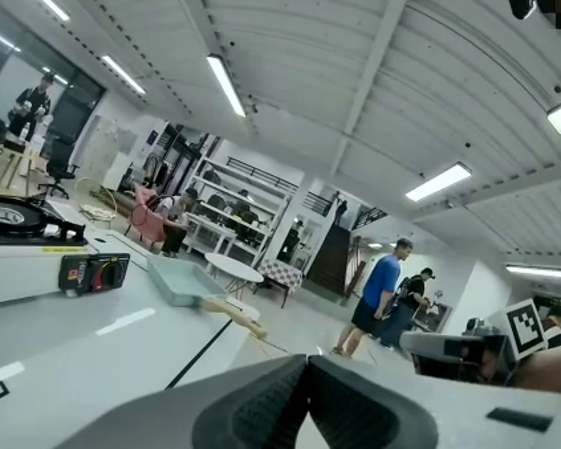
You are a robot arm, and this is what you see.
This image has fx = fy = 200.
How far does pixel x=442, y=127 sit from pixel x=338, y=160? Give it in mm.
It's about 1805 mm.

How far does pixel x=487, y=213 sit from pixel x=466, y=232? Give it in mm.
It's about 978 mm.

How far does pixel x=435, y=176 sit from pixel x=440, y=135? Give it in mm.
It's about 493 mm.

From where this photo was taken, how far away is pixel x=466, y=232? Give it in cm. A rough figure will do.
308 cm, roughly.

